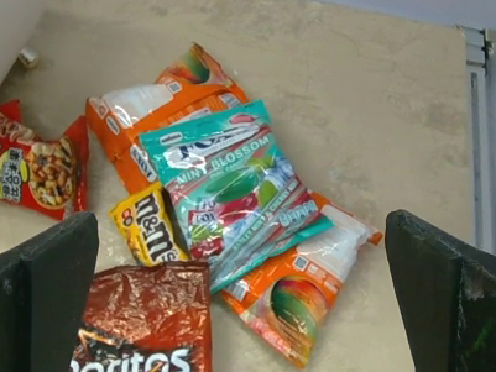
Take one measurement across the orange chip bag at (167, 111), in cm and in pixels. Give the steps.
True size ≈ 16.3 cm
Edges: (103, 151), (228, 75)
Size in the image = sqrt((228 - 103)^2 + (151 - 75)^2) = 146 px
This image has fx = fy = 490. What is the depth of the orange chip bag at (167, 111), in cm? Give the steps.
Distance = focal length * true size / size in the image = 490 * 16.3 / 146 = 54.7 cm
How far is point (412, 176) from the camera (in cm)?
54.5
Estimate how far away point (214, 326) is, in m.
0.457
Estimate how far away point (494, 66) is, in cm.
65.2
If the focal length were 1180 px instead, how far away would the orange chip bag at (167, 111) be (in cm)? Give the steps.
Distance = focal length * true size / size in the image = 1180 * 16.3 / 146 = 131.7 cm
